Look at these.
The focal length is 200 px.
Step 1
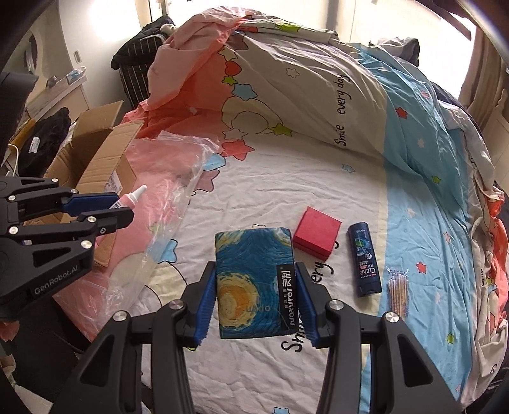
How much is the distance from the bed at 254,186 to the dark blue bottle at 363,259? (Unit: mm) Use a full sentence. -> Between the bed at 254,186 and the dark blue bottle at 363,259, the distance is 257 millimeters.
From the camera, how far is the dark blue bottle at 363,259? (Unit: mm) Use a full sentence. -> The distance between the lens and the dark blue bottle at 363,259 is 291 millimeters.
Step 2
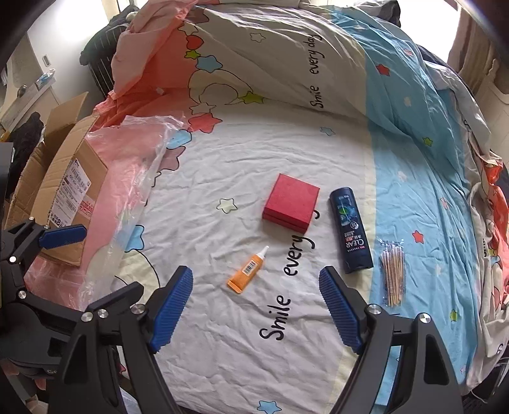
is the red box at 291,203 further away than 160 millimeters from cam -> yes
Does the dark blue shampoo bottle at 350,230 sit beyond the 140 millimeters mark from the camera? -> yes
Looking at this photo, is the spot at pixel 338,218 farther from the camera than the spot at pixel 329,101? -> no
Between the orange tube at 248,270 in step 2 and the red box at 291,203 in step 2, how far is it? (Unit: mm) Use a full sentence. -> Taking depth into account, the red box at 291,203 in step 2 and the orange tube at 248,270 in step 2 are 111 millimeters apart.
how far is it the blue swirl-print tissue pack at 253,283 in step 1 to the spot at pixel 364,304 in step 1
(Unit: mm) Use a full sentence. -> The spot at pixel 364,304 in step 1 lies at a distance from the blue swirl-print tissue pack at 253,283 in step 1 of about 282 millimeters.
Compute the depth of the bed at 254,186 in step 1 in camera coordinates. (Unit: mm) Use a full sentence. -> The bed at 254,186 in step 1 lies at roughly 403 millimeters from the camera.
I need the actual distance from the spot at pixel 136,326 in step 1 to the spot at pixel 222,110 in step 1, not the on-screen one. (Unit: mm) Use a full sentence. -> As the crow flies, the spot at pixel 136,326 in step 1 to the spot at pixel 222,110 in step 1 is 596 millimeters.
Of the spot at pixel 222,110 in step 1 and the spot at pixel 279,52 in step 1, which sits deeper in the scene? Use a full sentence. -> In terms of distance to the camera, between the spot at pixel 222,110 in step 1 and the spot at pixel 279,52 in step 1 the larger belongs to the spot at pixel 222,110 in step 1.
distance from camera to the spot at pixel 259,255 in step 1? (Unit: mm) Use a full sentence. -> The distance between the lens and the spot at pixel 259,255 in step 1 is 104 millimeters.
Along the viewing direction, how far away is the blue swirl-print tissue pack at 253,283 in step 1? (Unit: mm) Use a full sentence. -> Along the camera's viewing axis, the blue swirl-print tissue pack at 253,283 in step 1 is 99 millimeters out.
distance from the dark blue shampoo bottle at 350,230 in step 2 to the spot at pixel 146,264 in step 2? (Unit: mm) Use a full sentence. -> distance from the dark blue shampoo bottle at 350,230 in step 2 to the spot at pixel 146,264 in step 2 is roughly 319 millimeters
